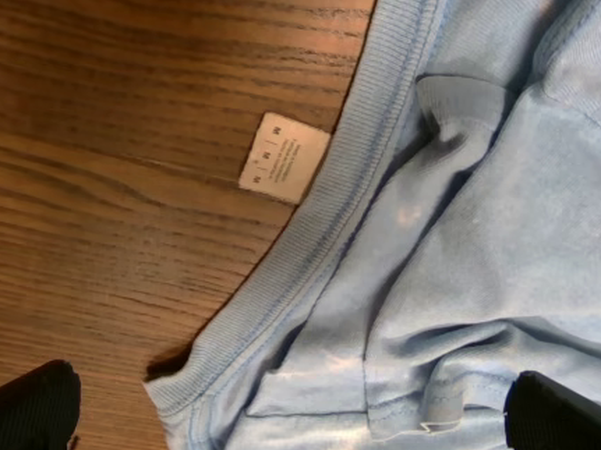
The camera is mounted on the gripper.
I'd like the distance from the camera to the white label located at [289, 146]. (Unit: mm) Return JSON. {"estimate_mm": 147}
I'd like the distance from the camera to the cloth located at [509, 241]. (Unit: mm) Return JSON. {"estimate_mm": 165}
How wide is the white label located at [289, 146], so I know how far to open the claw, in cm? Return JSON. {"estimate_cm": 2.2}
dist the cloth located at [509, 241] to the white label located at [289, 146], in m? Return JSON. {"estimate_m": 0.088}
